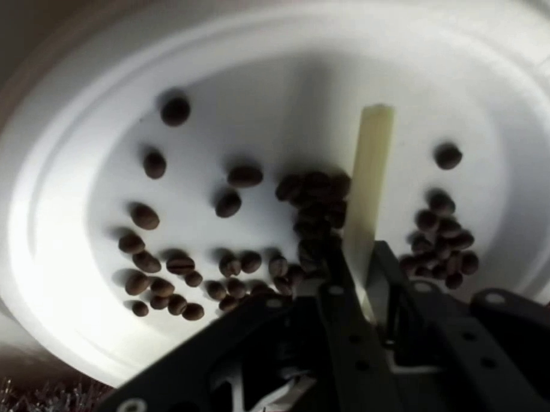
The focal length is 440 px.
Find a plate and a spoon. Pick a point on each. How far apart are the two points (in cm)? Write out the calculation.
Plate: pixel (250, 114), depth: about 13.6 cm
Spoon: pixel (372, 156), depth: about 14.0 cm
Offset across the image: about 4.1 cm
Depth offset = 14.0 - 13.6 = 0.4 cm
Distance = sqrt(offset across the image^2 + depth offset^2) = sqrt(4.1^2 + 0.4^2) = 4.1 cm
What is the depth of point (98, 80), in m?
0.12
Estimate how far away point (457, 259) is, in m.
0.19
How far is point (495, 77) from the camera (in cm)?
12.9
